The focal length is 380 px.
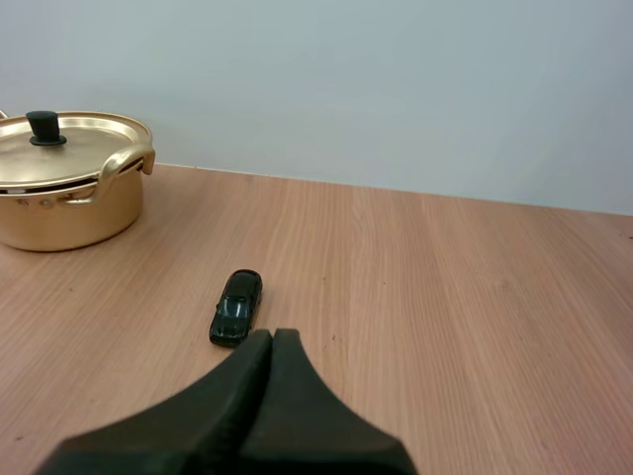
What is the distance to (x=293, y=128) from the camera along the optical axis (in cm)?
45.2

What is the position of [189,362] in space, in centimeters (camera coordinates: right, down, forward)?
(-8.6, 8.1, 25.4)

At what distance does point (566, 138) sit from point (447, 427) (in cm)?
36.9

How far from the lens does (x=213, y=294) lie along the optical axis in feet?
1.012

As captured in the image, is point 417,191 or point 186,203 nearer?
point 186,203

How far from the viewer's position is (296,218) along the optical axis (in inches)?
16.24

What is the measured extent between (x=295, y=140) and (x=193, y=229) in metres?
0.166

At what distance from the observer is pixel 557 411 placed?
247 mm

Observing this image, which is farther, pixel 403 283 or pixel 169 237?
pixel 169 237

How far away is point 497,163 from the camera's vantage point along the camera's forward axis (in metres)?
0.456

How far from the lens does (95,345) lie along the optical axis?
259 millimetres

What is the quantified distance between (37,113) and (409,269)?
35.1 centimetres

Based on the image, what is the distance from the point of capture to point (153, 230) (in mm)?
373

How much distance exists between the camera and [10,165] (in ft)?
0.997

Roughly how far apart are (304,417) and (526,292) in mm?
337

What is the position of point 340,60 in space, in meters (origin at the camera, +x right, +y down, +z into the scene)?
(0.023, -0.193, 0.407)

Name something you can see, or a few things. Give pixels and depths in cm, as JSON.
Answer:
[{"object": "pot", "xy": [64, 189], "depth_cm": 29.2}, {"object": "car", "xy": [236, 308], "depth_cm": 27.6}]

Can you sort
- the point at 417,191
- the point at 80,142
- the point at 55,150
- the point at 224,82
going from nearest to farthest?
the point at 55,150 → the point at 80,142 → the point at 224,82 → the point at 417,191
